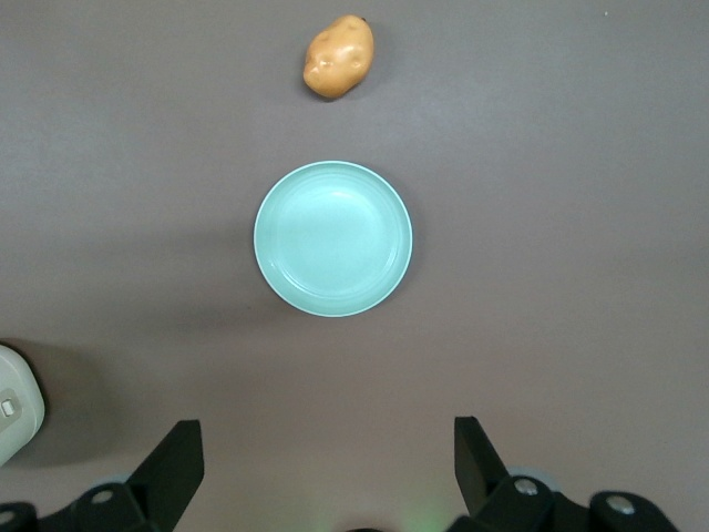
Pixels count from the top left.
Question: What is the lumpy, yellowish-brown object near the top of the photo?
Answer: It looks like a potato, possibly a toy one.

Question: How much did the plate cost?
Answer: I can't tell the plate's price from the photo.

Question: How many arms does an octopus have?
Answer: Eight arms

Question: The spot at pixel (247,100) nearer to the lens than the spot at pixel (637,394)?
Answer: yes

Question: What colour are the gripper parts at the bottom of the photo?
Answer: Black

